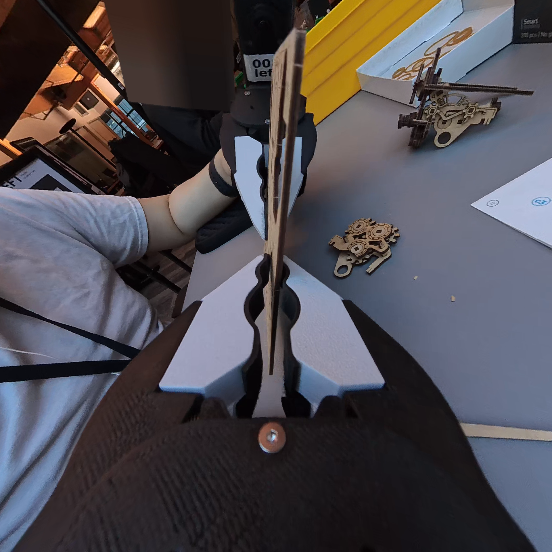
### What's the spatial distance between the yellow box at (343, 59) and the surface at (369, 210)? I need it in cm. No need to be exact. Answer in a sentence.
The distance is about 33 cm.

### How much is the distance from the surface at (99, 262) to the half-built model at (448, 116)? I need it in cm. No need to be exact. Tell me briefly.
approx 48 cm

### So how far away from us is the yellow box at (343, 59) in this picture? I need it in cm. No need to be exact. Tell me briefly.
Roughly 39 cm.

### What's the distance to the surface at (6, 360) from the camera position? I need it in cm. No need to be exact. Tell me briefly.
24 cm, roughly.

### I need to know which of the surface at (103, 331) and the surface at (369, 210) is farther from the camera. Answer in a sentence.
That would be the surface at (103, 331).

